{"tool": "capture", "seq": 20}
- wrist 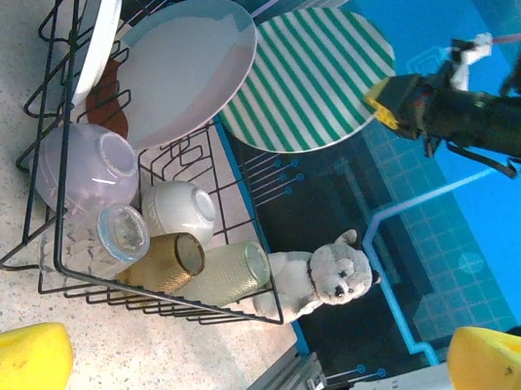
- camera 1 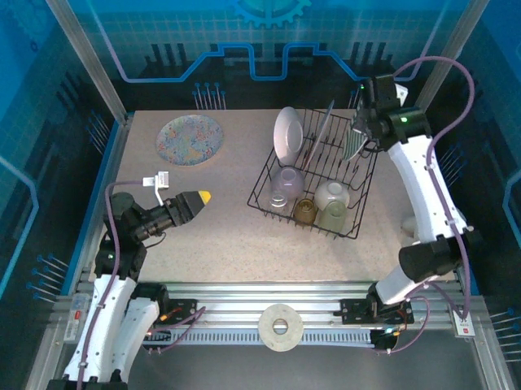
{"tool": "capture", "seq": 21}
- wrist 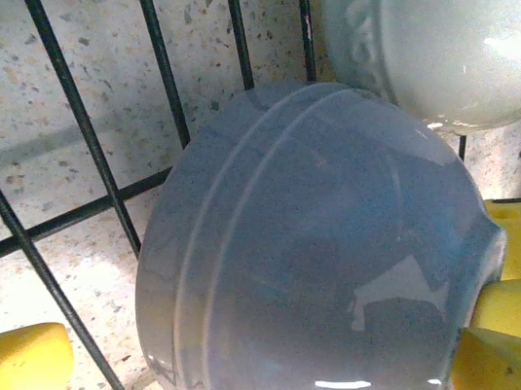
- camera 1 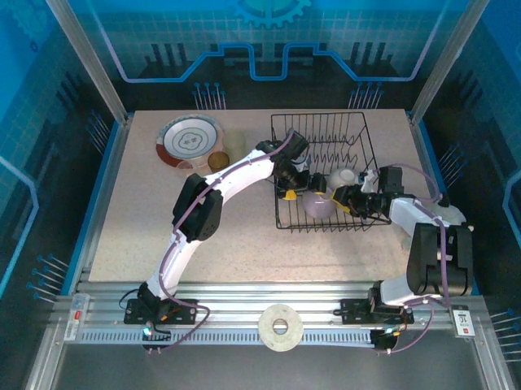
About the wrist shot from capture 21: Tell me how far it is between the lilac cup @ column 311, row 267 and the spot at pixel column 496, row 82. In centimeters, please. 8.5 cm
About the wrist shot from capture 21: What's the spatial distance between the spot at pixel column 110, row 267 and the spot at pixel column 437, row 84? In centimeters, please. 12.7 cm
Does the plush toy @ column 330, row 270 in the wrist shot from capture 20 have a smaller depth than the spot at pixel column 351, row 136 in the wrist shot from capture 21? No
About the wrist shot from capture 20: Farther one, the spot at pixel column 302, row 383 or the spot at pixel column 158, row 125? The spot at pixel column 302, row 383
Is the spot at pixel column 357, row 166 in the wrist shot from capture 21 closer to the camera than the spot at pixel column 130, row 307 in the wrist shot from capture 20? Yes
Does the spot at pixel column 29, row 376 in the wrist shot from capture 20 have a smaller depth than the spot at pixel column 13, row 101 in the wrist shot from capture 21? Yes
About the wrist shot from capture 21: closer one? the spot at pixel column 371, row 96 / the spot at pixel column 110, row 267 The spot at pixel column 371, row 96
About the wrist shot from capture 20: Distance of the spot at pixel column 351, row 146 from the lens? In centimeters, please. 85.6 cm
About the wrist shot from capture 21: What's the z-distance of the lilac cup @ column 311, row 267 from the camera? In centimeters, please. 8.3 cm
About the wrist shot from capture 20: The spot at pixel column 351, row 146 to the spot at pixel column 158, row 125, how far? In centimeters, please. 52.1 cm
